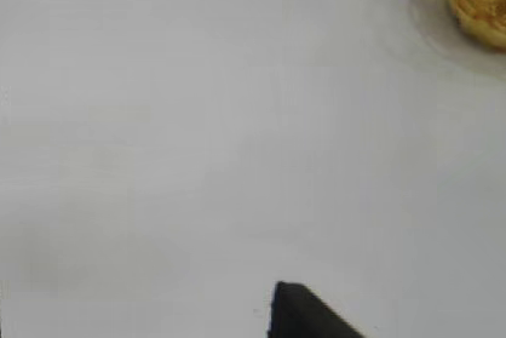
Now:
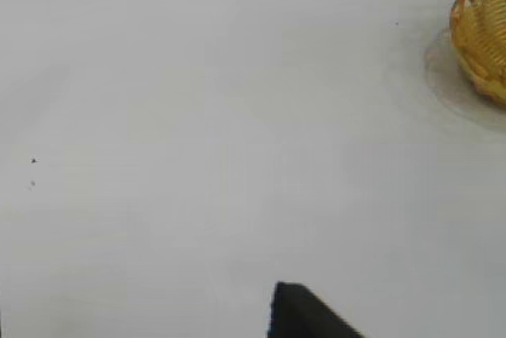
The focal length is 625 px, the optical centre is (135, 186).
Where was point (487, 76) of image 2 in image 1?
[474, 14]
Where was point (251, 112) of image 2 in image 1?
[228, 45]
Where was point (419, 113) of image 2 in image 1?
[402, 50]
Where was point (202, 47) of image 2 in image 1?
out of view
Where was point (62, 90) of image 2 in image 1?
[27, 16]
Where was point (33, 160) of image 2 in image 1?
out of view
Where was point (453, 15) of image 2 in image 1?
out of view
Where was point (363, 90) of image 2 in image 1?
[346, 23]
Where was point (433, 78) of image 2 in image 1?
[419, 12]
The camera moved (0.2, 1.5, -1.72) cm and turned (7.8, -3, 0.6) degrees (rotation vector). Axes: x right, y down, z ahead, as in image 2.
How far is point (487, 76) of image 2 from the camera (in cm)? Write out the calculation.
Match in image 1: (474, 14)
Lens distortion: small
With the camera's turn undone = (474, 14) rotated by (-7.8, 3, -0.6) degrees = (506, 95)
Disparity in x = 506 - 487 = 19 px
Pixels from centre = 506 - 135 = 371 px
Depth = (focal length × move right - pixels from centre × move ahead) / disparity = (625 × 0.2 - 371 × (-1.72)) / 19 = (125 - (-638.12)) / 19 = 763.12 / 19 = 40.2 cm
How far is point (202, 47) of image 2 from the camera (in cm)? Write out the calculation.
Match in image 1: out of view, so can't triangulate
Depth ≈ 48.9 cm
